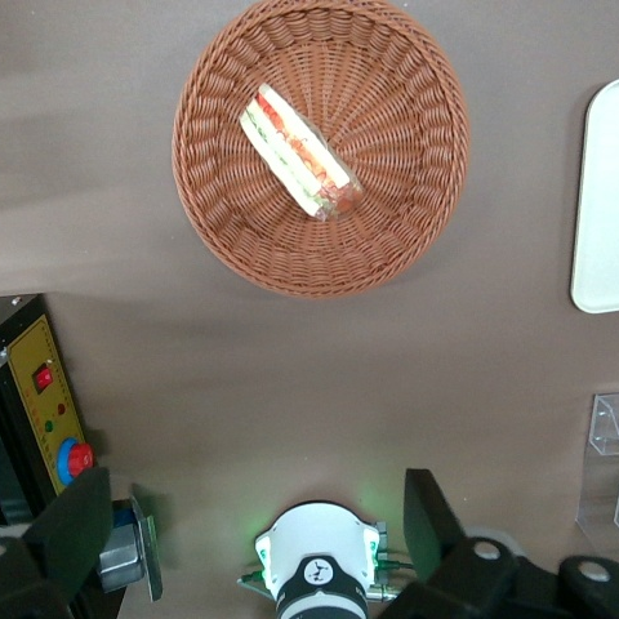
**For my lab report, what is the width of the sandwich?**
5.5 cm

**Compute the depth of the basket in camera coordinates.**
54.7 cm

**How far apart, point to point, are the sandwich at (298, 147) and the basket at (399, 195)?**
14.4 cm

